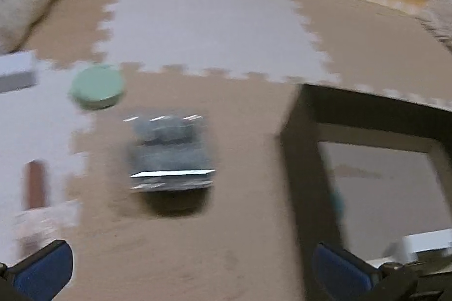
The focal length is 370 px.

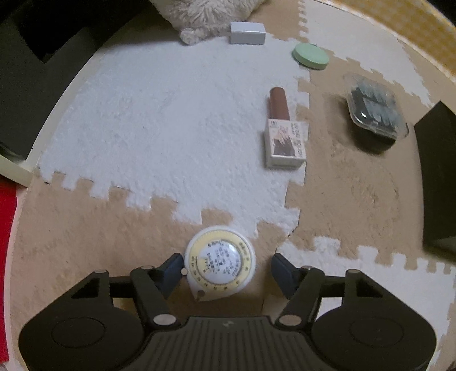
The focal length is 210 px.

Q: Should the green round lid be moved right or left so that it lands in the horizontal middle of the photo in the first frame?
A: Right.
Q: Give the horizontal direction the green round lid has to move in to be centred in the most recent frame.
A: Left.
